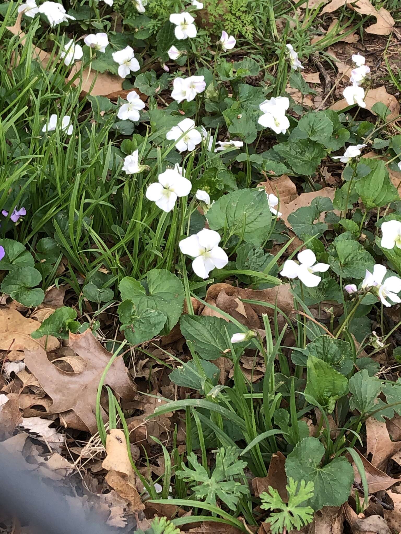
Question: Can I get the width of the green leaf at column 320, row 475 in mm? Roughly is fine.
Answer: Around 42 mm.

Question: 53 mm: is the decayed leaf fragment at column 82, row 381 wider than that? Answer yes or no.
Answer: Yes.

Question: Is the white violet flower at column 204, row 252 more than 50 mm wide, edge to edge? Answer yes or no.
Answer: No.

